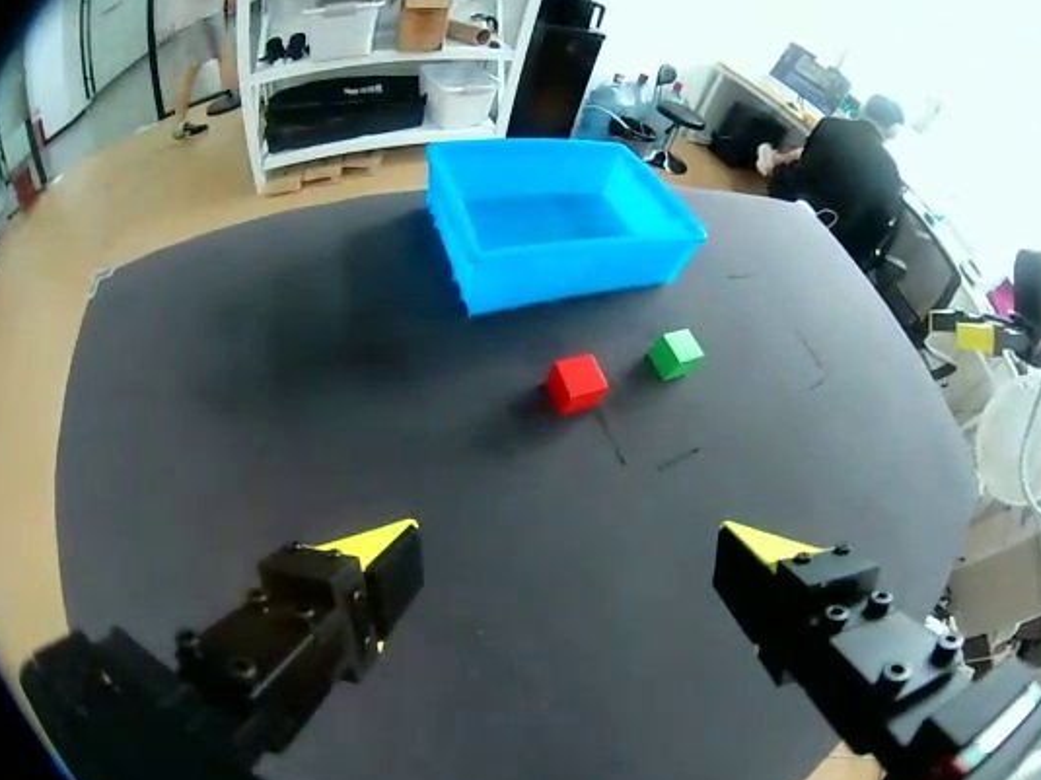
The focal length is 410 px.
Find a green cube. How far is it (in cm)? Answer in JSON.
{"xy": [676, 354], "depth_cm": 31.9}
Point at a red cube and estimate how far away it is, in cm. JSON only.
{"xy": [576, 384], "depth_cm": 27.9}
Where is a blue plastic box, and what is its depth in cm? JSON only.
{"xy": [541, 218], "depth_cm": 40.0}
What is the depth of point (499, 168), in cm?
37.0
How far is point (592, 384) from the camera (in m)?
0.283
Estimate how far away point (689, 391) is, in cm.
34.0
